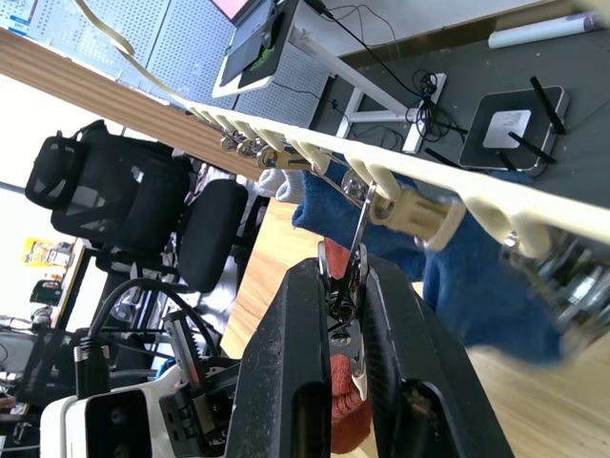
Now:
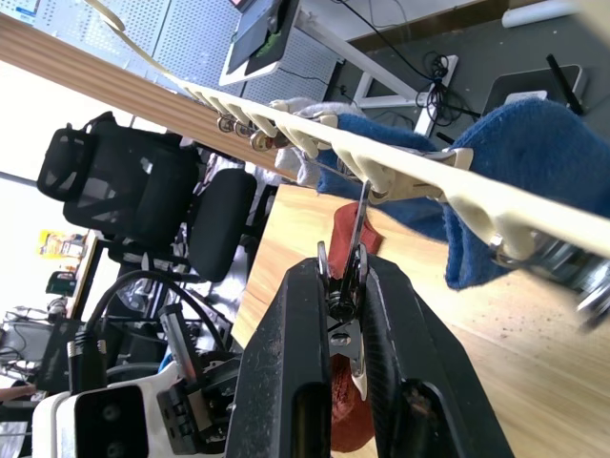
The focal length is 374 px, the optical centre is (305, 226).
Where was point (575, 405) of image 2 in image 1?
[553, 418]
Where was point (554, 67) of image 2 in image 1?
[537, 88]
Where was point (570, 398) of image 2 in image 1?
[548, 410]
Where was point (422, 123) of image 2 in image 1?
[411, 138]
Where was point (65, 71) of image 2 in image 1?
[61, 84]
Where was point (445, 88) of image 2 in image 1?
[434, 104]
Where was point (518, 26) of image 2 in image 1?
[504, 47]
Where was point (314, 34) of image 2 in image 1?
[307, 50]
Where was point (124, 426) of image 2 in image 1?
moved
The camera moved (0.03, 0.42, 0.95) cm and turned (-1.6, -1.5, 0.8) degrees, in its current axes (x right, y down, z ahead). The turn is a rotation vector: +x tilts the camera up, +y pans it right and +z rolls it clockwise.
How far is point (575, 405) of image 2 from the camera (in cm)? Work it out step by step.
Same point in image 1: (553, 418)
Lens distortion: small
With the camera's turn undone = (553, 418) rotated by (1.6, 1.5, -0.8) degrees = (566, 405)
Shift in x = 566 - 575 = -9 px, too small to triangulate
Depth ≈ 26.7 cm
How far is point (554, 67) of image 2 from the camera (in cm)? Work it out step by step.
Same point in image 1: (537, 88)
Lens distortion: small
With the camera's turn undone = (537, 88) rotated by (1.6, 1.5, -0.8) degrees = (551, 70)
Shift in x = 551 - 554 = -3 px, too small to triangulate
Depth ≈ 85.4 cm
